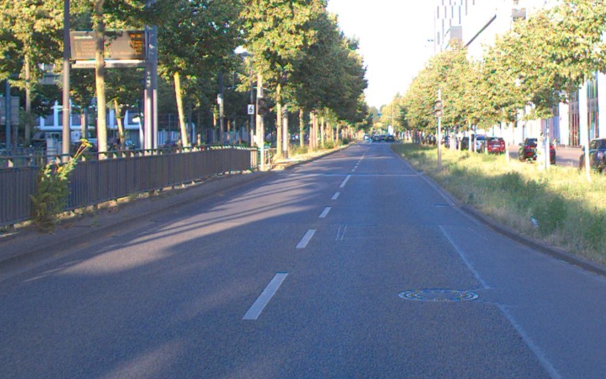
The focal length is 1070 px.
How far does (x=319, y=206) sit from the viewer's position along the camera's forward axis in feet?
79.7

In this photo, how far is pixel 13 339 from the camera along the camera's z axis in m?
8.34

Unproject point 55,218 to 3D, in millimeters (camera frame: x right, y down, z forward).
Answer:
(-3532, 381, 15790)

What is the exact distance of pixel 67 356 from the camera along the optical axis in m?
7.67

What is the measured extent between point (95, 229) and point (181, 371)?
30.8ft

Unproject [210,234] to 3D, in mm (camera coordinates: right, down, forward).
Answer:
(-1429, 665, 16945)

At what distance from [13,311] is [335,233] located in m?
8.10

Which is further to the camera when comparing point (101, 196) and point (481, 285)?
point (101, 196)

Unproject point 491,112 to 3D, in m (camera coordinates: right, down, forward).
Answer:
(8.98, -3.51, 50.44)

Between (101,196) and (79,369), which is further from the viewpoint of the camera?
(101,196)

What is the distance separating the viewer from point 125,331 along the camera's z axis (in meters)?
8.55

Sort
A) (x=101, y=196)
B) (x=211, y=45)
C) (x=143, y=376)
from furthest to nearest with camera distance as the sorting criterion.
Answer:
1. (x=211, y=45)
2. (x=101, y=196)
3. (x=143, y=376)

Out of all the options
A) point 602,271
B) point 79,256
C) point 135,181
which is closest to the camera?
point 602,271

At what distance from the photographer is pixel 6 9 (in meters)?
50.6

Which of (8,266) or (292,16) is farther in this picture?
(292,16)

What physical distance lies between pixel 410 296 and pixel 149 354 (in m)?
3.47

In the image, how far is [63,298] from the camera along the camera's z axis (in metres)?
10.4

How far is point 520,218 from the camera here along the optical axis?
58.8 ft

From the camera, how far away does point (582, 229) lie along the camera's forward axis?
48.4 ft

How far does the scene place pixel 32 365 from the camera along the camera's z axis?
737 centimetres

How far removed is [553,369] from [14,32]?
152 ft

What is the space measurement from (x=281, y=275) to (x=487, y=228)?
7.26 metres

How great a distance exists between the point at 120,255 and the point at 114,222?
3.47m
